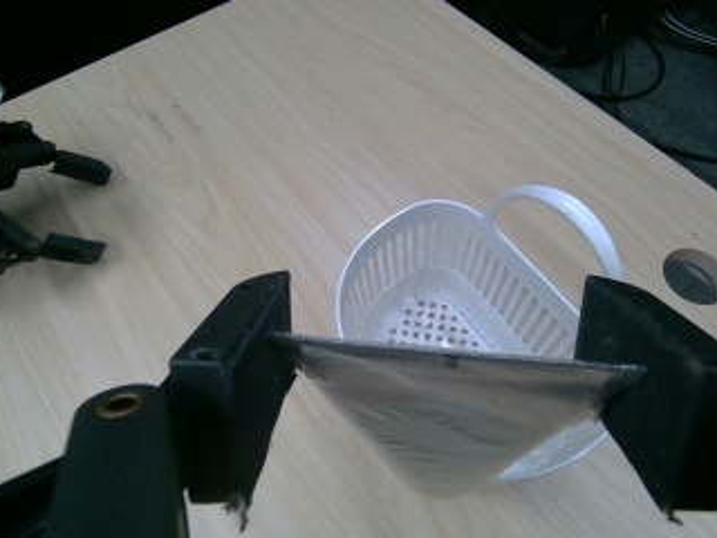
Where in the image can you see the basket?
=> x=440, y=279
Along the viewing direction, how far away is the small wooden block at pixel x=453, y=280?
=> The camera can't see the small wooden block from here.
